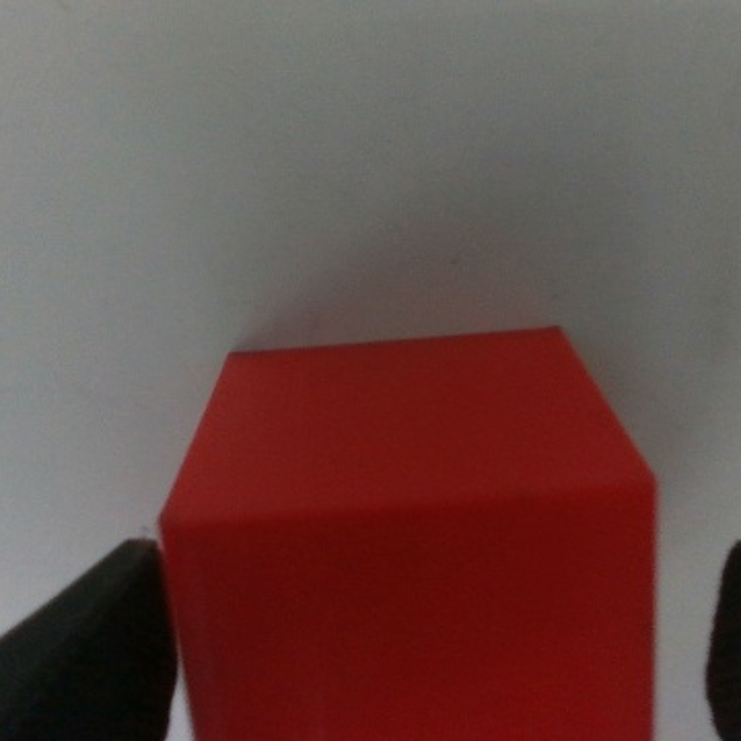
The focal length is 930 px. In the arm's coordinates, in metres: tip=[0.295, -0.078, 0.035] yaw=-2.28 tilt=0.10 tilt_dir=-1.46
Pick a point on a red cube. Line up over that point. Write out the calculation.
Red cube: at (408, 515)
Going straight down, the gripper lands at: (437, 626)
Offset right in the picture ≈ -0.006 m
Offset up in the picture ≈ 0.025 m
Picture right, in the arm's axes = (cos(yaw), sin(yaw)) = (cos(-2.28), sin(-2.28)) = (-0.651, -0.759)
Picture up, in the arm's axes = (-sin(yaw), cos(yaw)) = (0.759, -0.651)
Move = offset right * picture right + offset up * picture up = -0.006 * (-0.651, -0.759) + 0.025 * (0.759, -0.651) = (0.023, -0.012) m
New position = tip + move = (0.295, -0.078) + (0.023, -0.012) = (0.318, -0.090) m
Length of the move = sqrt(0.023^2 + (-0.012)^2) = 0.026 m
Lined up already (within 0.02 m)? 0.026 >= 0.02, so no
